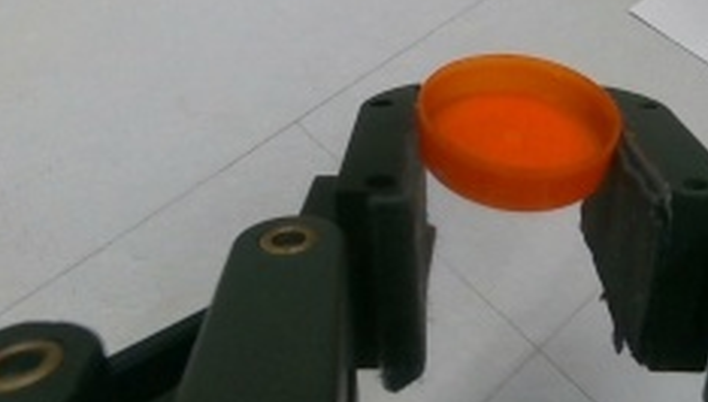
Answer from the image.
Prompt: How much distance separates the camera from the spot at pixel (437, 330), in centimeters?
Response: 15.0

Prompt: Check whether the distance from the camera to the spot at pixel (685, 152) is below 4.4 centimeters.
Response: nope

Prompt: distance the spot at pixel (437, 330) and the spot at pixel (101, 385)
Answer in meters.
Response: 0.095

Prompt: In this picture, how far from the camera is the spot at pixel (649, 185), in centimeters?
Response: 8.1

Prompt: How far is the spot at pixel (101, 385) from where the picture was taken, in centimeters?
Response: 6.6

